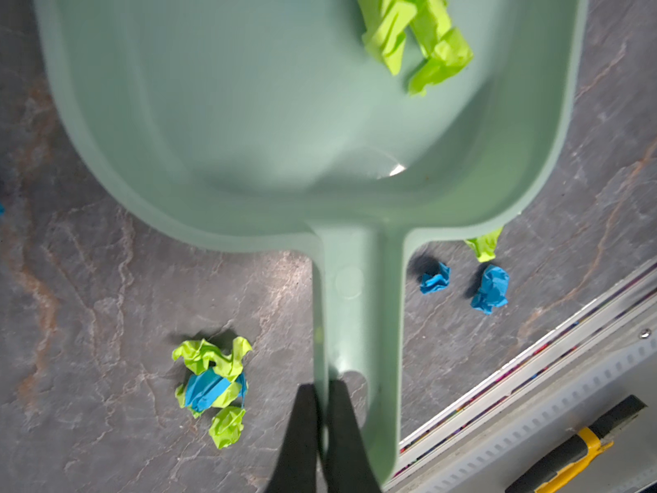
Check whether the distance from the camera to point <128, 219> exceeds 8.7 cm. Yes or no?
Yes.
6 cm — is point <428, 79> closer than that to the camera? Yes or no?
No.
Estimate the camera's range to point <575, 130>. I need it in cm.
Around 14.1 cm.
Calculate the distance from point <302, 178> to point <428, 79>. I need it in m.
Around 0.056 m.
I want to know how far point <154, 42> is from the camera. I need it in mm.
Around 82 mm.
